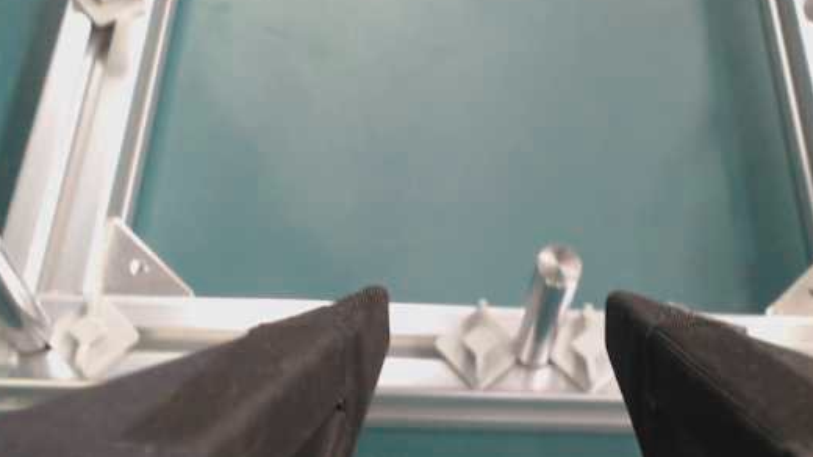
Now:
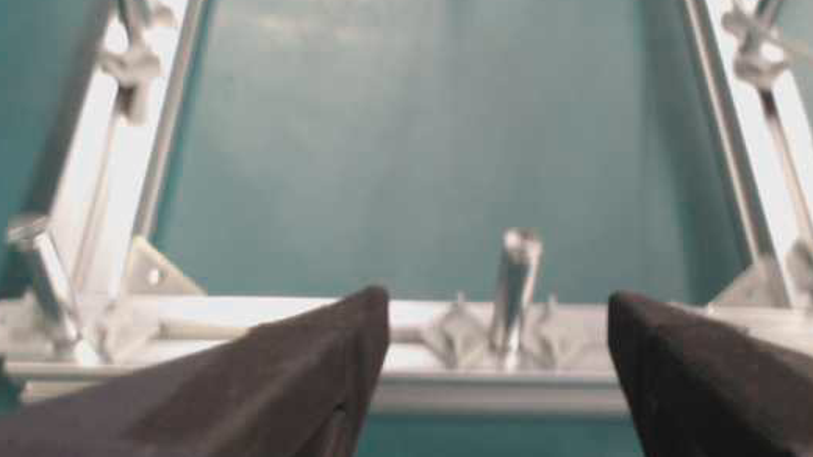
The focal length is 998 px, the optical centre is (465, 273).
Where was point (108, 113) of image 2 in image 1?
[81, 60]
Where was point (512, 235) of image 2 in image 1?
[546, 255]
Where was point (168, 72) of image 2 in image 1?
[150, 9]
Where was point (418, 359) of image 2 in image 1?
[433, 374]
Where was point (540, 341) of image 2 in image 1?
[573, 358]
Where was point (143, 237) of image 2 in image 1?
[121, 219]
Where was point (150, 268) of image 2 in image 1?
[130, 258]
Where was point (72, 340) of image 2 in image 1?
[41, 349]
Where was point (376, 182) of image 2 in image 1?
[389, 140]
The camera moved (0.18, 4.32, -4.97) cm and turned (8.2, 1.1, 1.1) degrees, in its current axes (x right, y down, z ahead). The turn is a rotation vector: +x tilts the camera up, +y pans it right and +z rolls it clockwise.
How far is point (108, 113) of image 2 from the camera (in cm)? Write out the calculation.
In image 1: (81, 60)
Lens distortion: small
Corrected for the turn = (81, 60) rotated by (-8.2, -1.1, -1.1) degrees = (64, 212)
Shift in y = 212 - 113 = 99 px
Pixels from centre = 212 - 273 = -61 px
Depth = (focal length * move down - pixels from centre * move ahead) / shift = (998 * 4.32 - (-61) * (-4.97)) / 99 = (4311.36 - 303.17) / 99 = 4008.19 / 99 = 40.5 cm
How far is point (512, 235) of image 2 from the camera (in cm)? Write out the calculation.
In image 1: (546, 255)
Lens distortion: small
Corrected for the turn = (546, 255) rotated by (-8.2, -1.1, -1.1) degrees = (528, 397)
Shift in y = 397 - 235 = 162 px
Pixels from centre = 397 - 273 = 124 px
Depth = (focal length * move down - pixels from centre * move ahead) / shift = (998 * 4.32 - 124 * (-4.97)) / 162 = (4311.36 - (-616.28)) / 162 = 4927.64 / 162 = 30.4 cm
